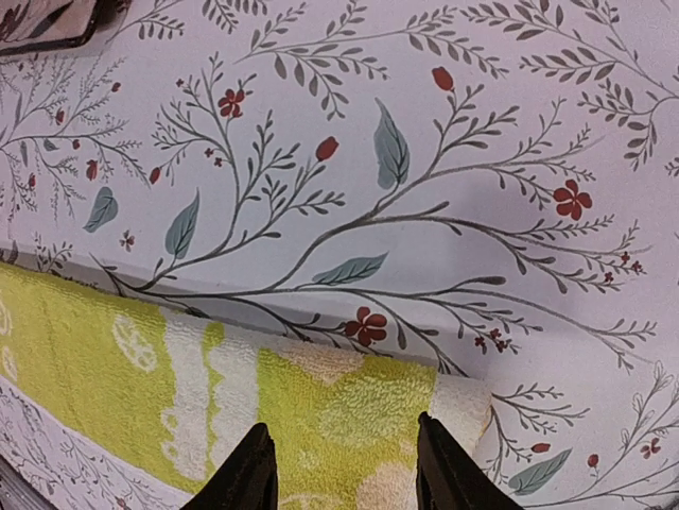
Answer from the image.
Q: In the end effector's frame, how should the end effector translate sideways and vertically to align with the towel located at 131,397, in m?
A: left 0.119 meters, down 0.058 meters
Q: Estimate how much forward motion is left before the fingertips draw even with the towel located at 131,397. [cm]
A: approx. 5.6 centimeters
